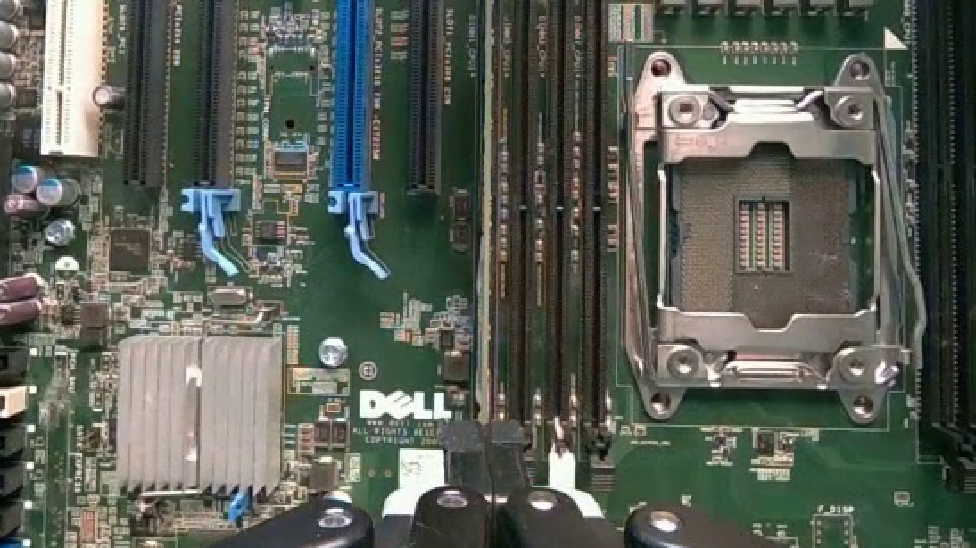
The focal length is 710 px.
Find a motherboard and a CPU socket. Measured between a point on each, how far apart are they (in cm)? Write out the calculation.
Motherboard: pixel (484, 83), depth ~ 20.3 cm
CPU socket: pixel (769, 254), depth ~ 19.9 cm
Difference across the image ~ 9.5 cm
Depth difference = 20.3 - 19.9 = 0.4 cm
Straight-line distance = sqrt(difference across the image**2 + depth difference**2) = sqrt(9.5**2 + 0.4**2) = 9.5 cm
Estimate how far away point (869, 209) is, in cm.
19.7
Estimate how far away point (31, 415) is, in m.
0.207
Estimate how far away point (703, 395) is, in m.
0.198
